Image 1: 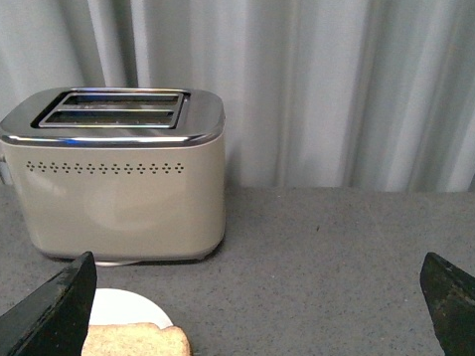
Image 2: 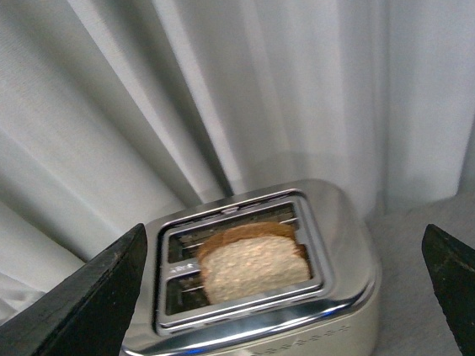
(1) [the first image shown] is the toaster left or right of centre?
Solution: left
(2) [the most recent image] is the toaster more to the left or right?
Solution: right
